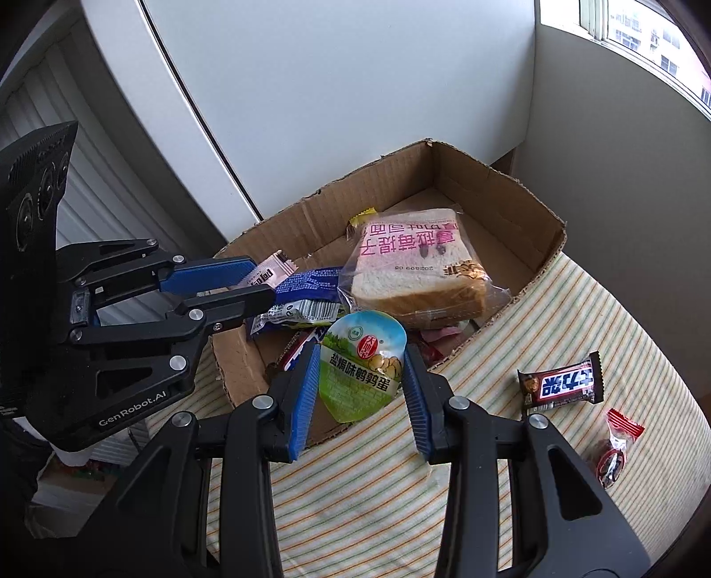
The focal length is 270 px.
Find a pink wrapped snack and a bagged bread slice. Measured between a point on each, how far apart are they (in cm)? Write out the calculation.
Pink wrapped snack: at (266, 274), depth ~ 15.4 cm
Bagged bread slice: at (418, 267), depth ~ 15.9 cm
Difference across the image ~ 8.9 cm
Depth difference = 15.9 - 15.4 = 0.5 cm
Total distance = sqrt(difference across the image**2 + depth difference**2) = sqrt(8.9**2 + 0.5**2) = 8.9 cm
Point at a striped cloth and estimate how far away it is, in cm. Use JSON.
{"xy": [577, 319], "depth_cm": 17.5}
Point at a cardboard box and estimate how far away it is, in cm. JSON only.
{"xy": [498, 186], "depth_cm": 20.4}
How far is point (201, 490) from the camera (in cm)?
4.9
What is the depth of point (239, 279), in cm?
15.6
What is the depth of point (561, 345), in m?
0.170
